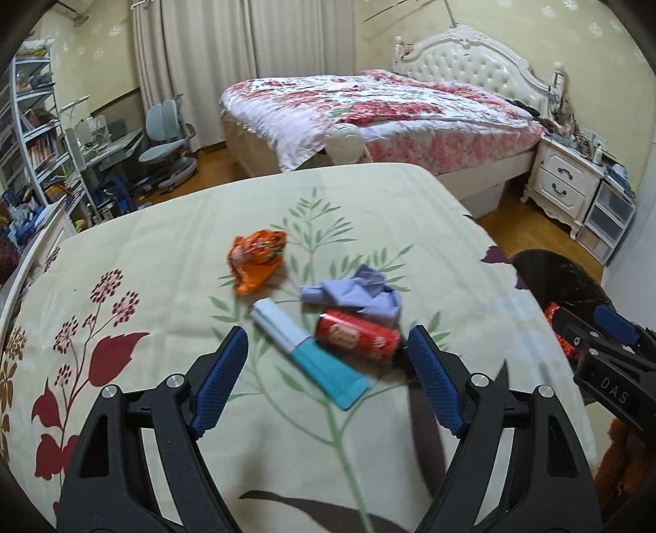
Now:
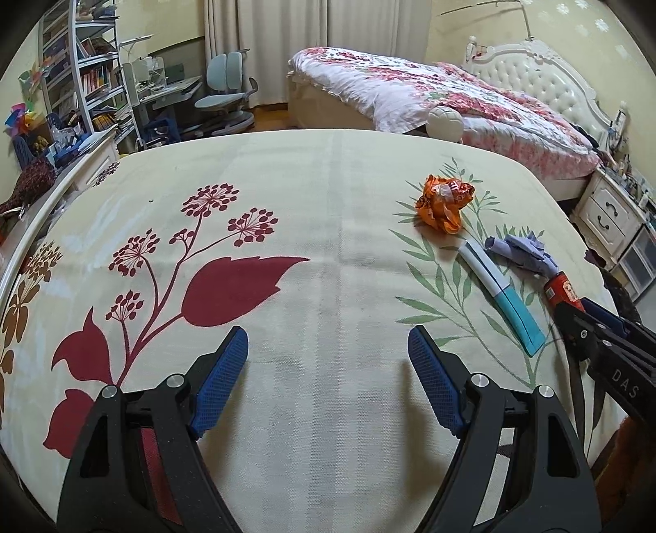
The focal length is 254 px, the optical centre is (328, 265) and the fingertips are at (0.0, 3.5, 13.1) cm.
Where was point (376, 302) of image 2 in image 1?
[183, 364]
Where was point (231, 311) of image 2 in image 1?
[109, 376]
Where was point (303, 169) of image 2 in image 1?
[165, 246]
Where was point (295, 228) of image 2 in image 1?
[147, 307]
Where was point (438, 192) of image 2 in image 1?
[233, 255]
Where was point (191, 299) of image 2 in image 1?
[92, 368]
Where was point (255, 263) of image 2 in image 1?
[121, 339]
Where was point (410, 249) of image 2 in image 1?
[218, 314]
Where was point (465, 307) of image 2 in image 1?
[259, 364]
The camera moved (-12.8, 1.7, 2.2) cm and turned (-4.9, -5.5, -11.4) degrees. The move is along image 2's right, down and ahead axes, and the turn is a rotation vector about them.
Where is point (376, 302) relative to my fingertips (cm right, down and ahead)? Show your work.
Match in image 1: (183, 364)
Lens distortion: too large to triangulate
Depth by eye ≈ 14.3 cm
Right of the camera = (x − centre x) × depth / focal length = (376 − 328) × 14.3 / 254 = 2.7 cm
Down from the camera = (y − centre y) × depth / focal length = (302 − 265) × 14.3 / 254 = 2.1 cm
From the fingertips = (right, down, depth) − fingertips = (2.7, 2.1, 14.3) − (0.0, 3.5, 13.1) = (2.7, -1.4, 1.2) cm
Is that point where the fingertips would close? no
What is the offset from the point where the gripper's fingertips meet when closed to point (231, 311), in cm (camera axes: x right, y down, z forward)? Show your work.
Match in image 1: (109, 376)
Lens distortion: too large to triangulate
Depth by eye ≈ 13.7 cm
Right of the camera ≈ -5.6 cm
Down from the camera ≈ 2.7 cm
From the fingertips = (right, down, depth) − fingertips = (-5.6, 2.7, 13.7) − (0.0, 3.5, 13.1) = (-5.6, -0.8, 0.6) cm
Is that point where the fingertips would close? no
